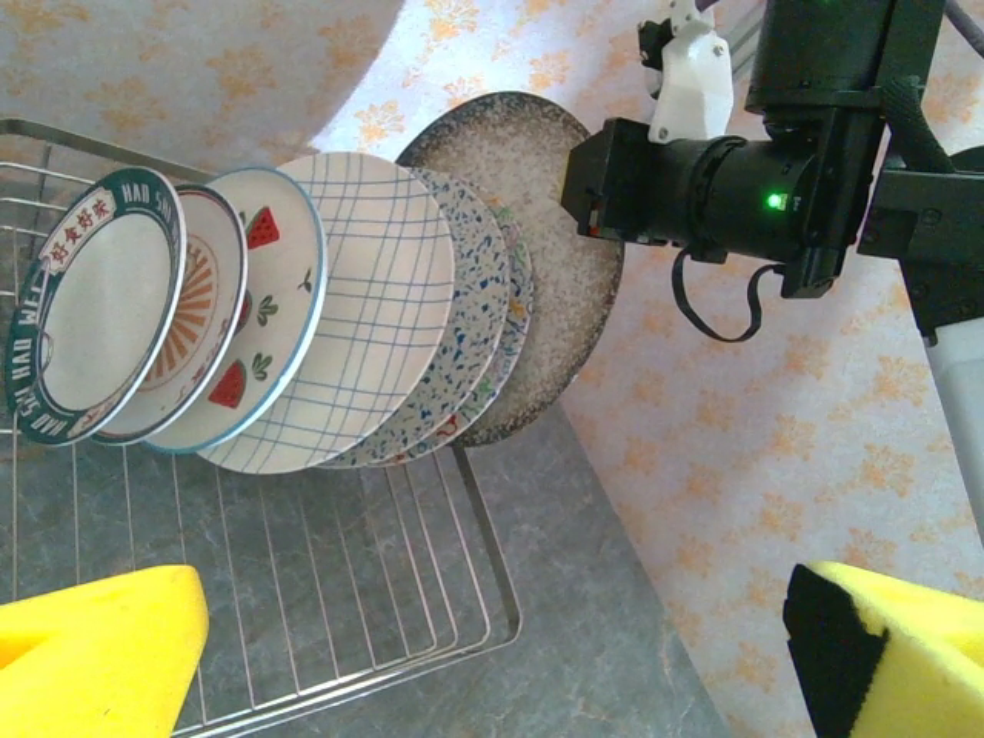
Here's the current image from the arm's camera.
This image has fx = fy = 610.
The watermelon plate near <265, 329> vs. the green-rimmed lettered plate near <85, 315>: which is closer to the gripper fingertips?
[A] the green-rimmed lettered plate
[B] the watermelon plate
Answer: B
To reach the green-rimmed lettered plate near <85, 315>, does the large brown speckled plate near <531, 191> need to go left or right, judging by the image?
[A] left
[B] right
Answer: A
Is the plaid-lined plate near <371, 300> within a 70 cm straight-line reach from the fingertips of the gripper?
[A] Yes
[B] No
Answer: A
